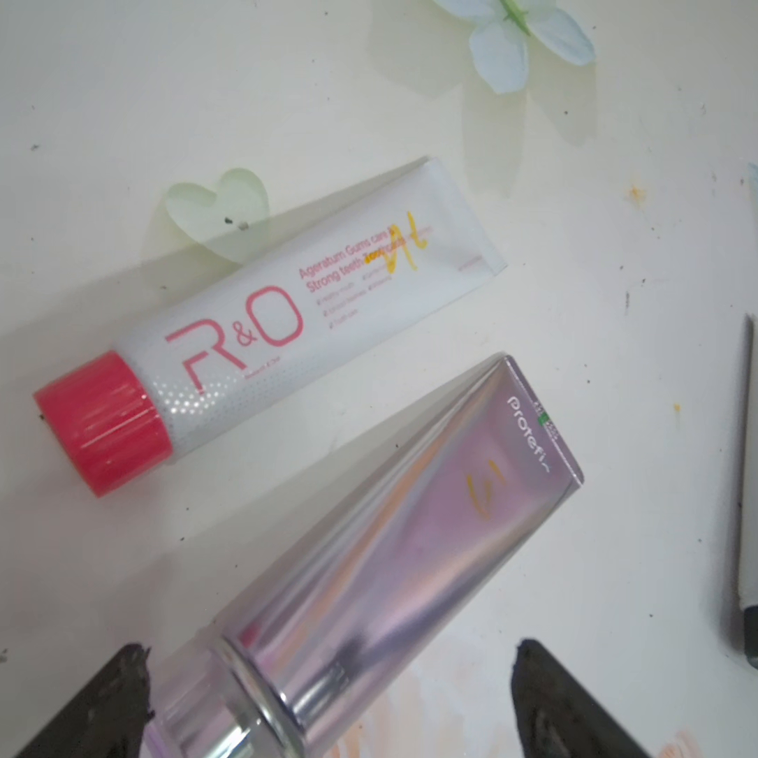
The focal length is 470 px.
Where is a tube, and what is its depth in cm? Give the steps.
Position in the image: (339, 656)
Opposite edges: (299, 543), (415, 654)
Apparent size = √((415 − 299)² + (654 − 543)²) = 161 px
True size ≈ 4.5 cm
Distance = focal length × true size / apparent size = 470 × 4.5 / 161 = 13.1 cm
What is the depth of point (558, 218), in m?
0.202
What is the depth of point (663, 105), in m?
0.246
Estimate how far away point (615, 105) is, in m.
0.232
